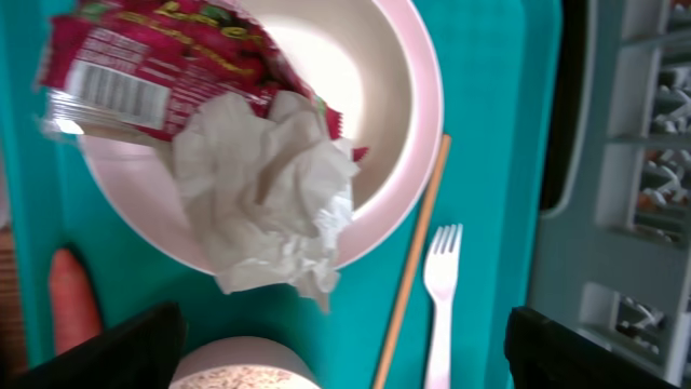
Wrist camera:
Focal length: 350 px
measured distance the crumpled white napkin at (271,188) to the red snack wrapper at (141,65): 61 millimeters
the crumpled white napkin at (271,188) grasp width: 72 millimeters
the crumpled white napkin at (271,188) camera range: 125 millimeters
